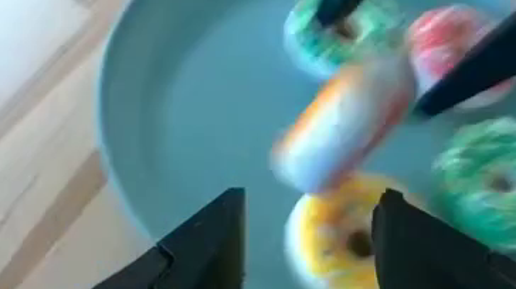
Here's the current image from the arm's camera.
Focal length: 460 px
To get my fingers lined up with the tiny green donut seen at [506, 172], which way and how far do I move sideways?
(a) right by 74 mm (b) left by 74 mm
a
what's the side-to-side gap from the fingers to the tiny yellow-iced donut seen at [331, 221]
Right by 8 mm.
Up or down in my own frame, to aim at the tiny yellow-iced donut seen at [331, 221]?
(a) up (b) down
b
